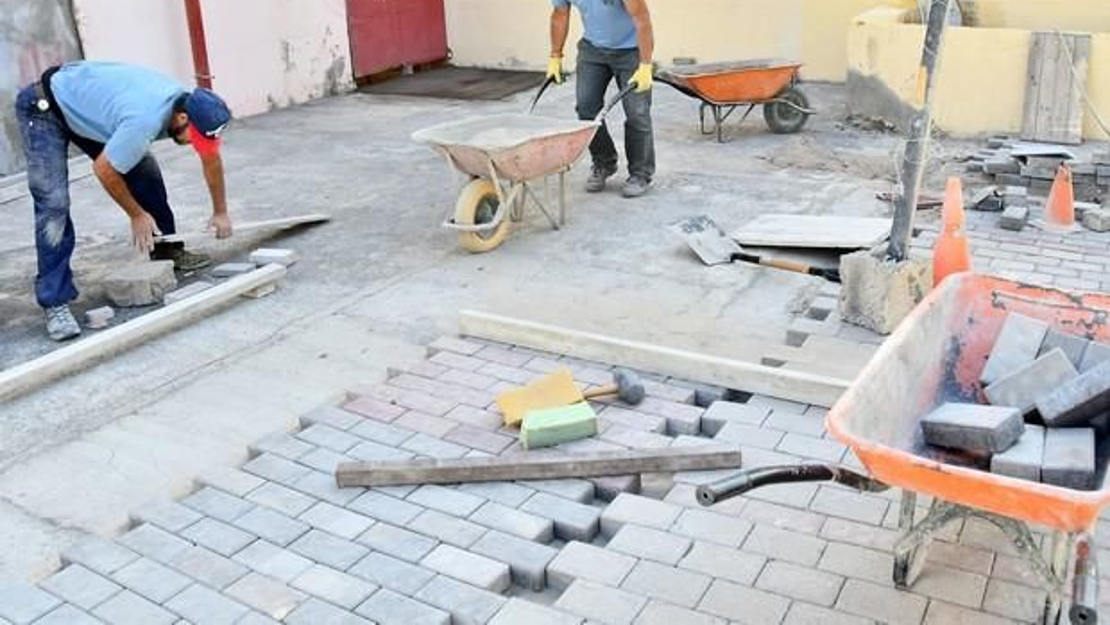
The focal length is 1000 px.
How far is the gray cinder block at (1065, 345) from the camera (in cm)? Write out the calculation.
Endpoints: (1040, 342), (1084, 357)
Actual span ~ 12.7 cm
Span in pixels = sqrt((1084 - 1040)**2 + (357 - 342)**2) = 46 px
Depth = focal length * actual span / span in pixels = 1000 * 12.7 / 46 = 276.1 cm
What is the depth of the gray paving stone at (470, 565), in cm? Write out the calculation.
Endpoints: (427, 554), (509, 583)
Actual span ~ 23.4 cm
Span in pixels = sqrt((509 - 427)**2 + (583 - 554)**2) = 87 px
Depth = focal length * actual span / span in pixels = 1000 * 23.4 / 87 = 269.0 cm
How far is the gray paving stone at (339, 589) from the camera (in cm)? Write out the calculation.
Endpoints: (301, 573), (366, 598)
Actual span ~ 18.4 cm
Span in pixels = sqrt((366 - 301)**2 + (598 - 573)**2) = 70 px
Depth = focal length * actual span / span in pixels = 1000 * 18.4 / 70 = 262.9 cm
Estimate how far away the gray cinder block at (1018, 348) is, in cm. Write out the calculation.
Endpoints: (1018, 313), (987, 385)
Actual span ~ 21.8 cm
Span in pixels = sqrt((1018 - 987)**2 + (385 - 313)**2) = 78 px
Depth = focal length * actual span / span in pixels = 1000 * 21.8 / 78 = 279.5 cm
